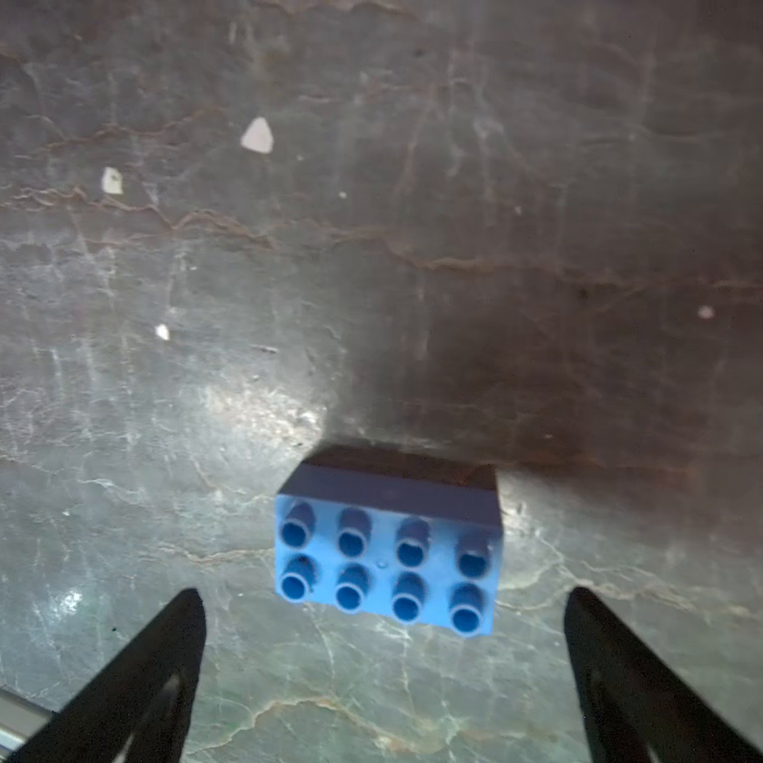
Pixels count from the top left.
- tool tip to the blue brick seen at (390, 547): 1 inch
